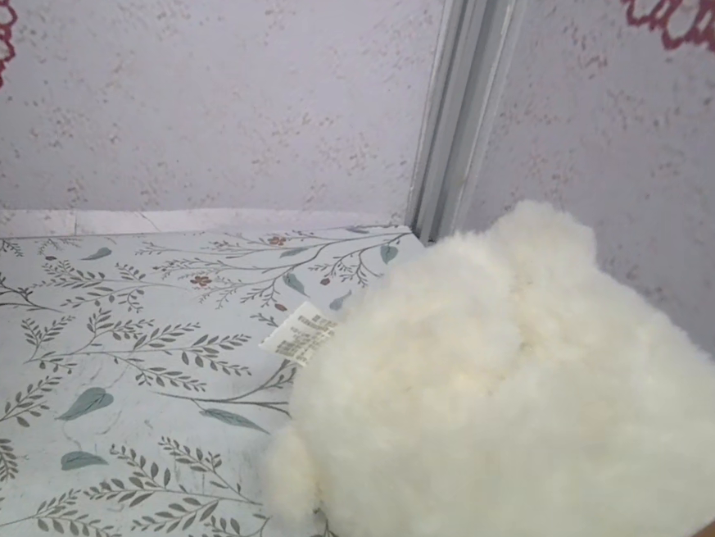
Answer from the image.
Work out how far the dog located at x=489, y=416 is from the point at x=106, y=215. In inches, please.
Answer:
16.0 inches
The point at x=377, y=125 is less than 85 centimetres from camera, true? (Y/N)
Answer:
Y
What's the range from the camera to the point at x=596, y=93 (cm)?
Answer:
42.8 centimetres
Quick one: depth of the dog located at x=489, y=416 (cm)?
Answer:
19.9 centimetres
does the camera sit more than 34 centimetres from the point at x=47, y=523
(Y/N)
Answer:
N
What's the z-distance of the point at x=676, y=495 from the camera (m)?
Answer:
0.185 metres
